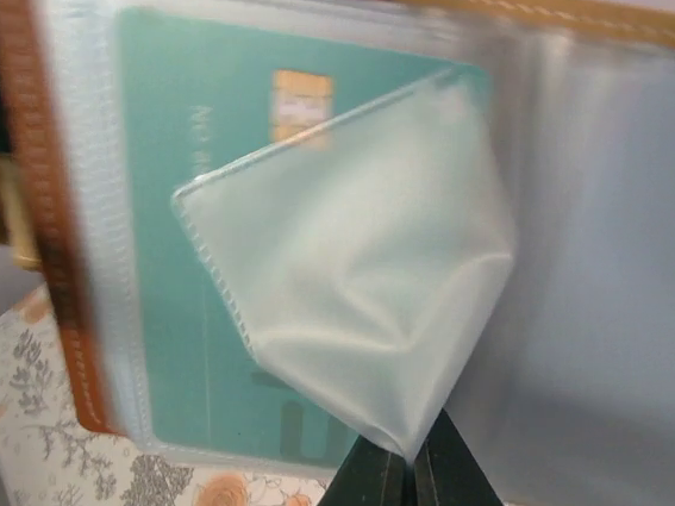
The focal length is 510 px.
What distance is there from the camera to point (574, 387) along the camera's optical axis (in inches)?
3.73

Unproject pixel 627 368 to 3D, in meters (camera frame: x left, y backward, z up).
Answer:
(-0.055, -0.090, -0.022)

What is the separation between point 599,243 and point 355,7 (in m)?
0.053

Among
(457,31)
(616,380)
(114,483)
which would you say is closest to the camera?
(457,31)

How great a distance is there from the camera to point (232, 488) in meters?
0.370

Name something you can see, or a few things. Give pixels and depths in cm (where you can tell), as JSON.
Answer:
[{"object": "clear inner sleeve", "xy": [375, 306]}, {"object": "teal card", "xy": [163, 247], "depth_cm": 10.0}]

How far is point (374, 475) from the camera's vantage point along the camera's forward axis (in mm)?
66

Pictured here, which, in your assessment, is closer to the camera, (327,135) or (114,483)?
(327,135)

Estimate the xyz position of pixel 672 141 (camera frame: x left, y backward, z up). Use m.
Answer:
(-0.050, -0.070, 0.017)

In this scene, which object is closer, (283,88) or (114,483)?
(283,88)

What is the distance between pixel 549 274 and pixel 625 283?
1.3 centimetres

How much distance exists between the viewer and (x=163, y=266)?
0.102 metres

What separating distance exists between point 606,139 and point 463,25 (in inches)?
1.07

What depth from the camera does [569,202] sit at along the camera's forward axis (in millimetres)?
78

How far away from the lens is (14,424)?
480 mm

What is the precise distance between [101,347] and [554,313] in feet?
0.310

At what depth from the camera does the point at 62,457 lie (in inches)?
17.34

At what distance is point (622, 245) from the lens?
7.9 centimetres
